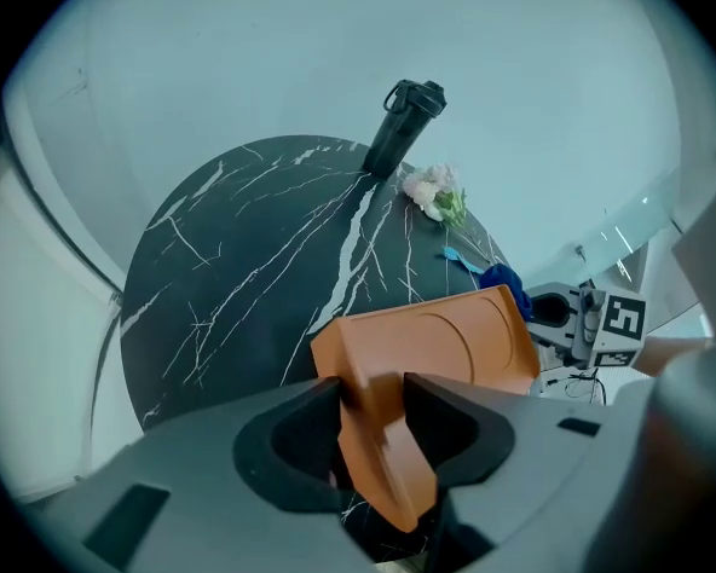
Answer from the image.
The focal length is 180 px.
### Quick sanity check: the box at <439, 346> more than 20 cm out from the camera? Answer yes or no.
no

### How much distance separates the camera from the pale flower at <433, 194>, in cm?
Maybe 32.3 cm.

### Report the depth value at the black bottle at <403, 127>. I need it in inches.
10.6 in from the camera.

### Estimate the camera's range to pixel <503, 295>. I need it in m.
Close to 0.206 m.

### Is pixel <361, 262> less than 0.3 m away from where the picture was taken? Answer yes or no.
yes

